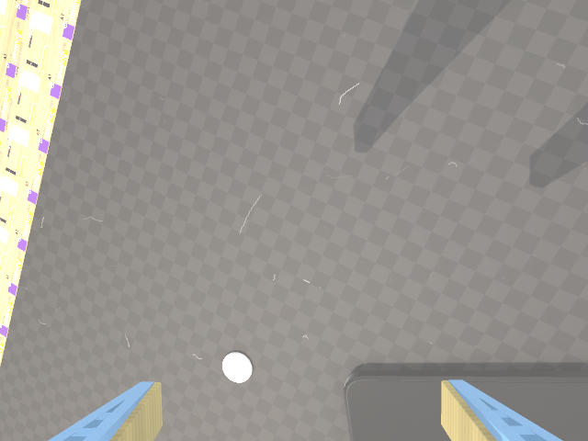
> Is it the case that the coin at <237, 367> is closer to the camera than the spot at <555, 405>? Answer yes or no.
No.
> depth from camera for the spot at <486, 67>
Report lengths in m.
0.176 m.
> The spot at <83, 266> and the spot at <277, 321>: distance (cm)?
13.3 cm.
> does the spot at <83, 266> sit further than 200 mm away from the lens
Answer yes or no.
Yes.
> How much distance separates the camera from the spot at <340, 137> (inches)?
7.8 in.
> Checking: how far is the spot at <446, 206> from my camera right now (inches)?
7.5 in.
